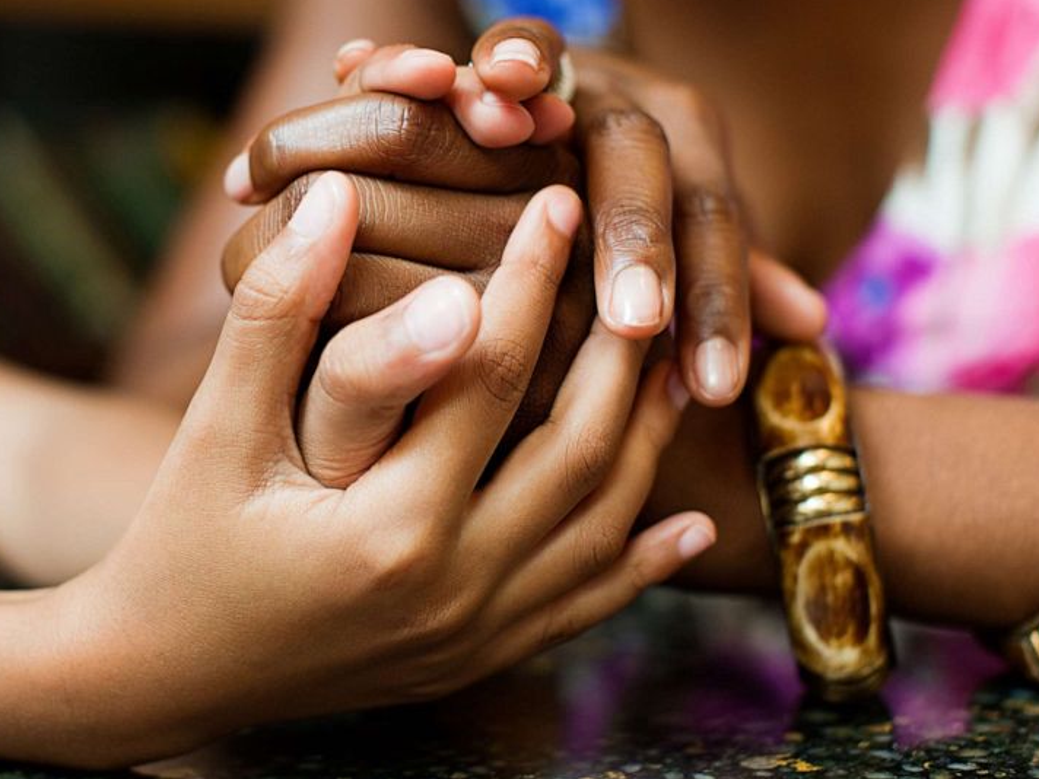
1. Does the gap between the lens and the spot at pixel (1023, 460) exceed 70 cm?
no
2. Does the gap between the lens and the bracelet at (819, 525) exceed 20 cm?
yes
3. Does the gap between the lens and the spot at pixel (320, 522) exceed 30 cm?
yes
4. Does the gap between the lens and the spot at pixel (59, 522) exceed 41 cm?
yes
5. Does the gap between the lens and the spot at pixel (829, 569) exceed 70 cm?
no
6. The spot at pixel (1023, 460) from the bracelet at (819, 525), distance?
~6.9 cm
